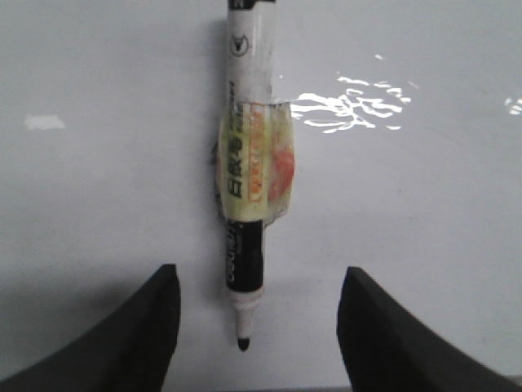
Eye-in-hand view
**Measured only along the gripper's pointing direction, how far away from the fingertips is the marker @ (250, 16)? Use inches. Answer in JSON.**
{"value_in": 1.3}

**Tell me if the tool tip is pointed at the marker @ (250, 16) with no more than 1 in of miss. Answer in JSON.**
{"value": false}

